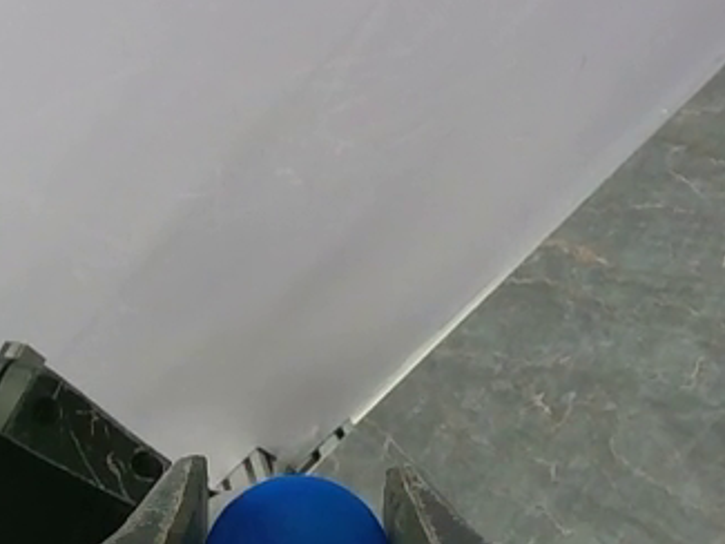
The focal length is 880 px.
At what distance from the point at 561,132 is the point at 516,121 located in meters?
0.044

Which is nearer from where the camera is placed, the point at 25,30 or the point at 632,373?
the point at 632,373

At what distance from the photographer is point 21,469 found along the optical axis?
22.3 centimetres

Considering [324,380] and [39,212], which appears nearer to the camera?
[39,212]

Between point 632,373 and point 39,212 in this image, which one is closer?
point 632,373

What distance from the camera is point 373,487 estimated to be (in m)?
0.663

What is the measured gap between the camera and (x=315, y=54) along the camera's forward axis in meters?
0.669

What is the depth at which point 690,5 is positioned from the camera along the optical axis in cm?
74.4

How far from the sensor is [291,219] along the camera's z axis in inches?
28.23

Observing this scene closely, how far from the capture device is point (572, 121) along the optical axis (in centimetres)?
75.6

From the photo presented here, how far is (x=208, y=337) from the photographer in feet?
2.428

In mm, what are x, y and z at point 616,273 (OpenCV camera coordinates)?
(179, 2, 631)

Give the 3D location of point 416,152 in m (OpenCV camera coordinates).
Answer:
(0.042, -0.094, 0.725)

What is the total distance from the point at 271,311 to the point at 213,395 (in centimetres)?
9.5

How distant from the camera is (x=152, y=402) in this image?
75.1 centimetres

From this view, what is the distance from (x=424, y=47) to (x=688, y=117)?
203 mm

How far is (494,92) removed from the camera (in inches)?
28.53

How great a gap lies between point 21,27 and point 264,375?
1.122ft

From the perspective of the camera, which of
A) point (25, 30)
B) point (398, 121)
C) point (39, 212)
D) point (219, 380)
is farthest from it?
point (219, 380)

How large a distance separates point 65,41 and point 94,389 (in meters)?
0.284

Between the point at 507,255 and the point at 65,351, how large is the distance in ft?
1.270

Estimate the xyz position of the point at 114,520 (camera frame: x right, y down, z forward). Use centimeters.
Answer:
(-7.0, 7.0, 23.7)

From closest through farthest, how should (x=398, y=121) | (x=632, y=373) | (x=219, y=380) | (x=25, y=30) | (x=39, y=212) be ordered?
(x=632, y=373) < (x=25, y=30) < (x=39, y=212) < (x=398, y=121) < (x=219, y=380)
